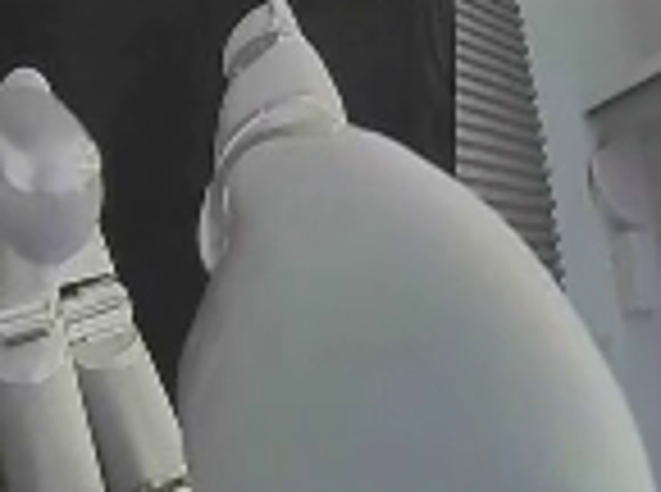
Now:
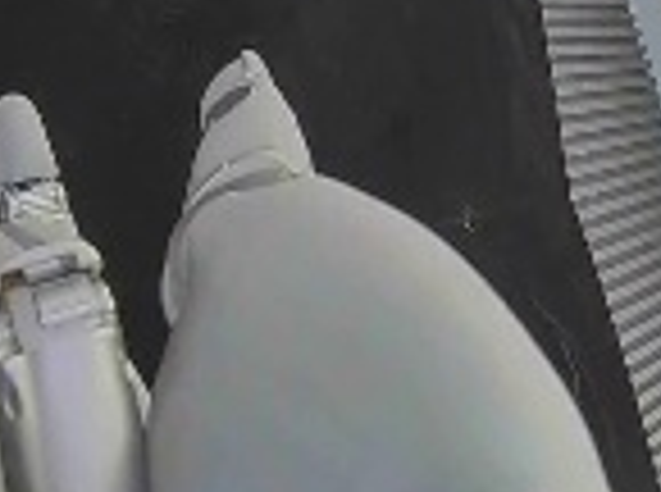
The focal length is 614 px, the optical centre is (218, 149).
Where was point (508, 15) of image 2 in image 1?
[420, 105]
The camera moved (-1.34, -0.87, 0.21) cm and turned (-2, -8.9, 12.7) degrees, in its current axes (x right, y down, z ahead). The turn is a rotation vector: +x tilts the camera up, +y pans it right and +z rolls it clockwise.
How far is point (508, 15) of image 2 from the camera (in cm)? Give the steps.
Match in image 1: (420, 105)
Lens distortion: too large to triangulate
Estimated depth ≈ 125.5 cm
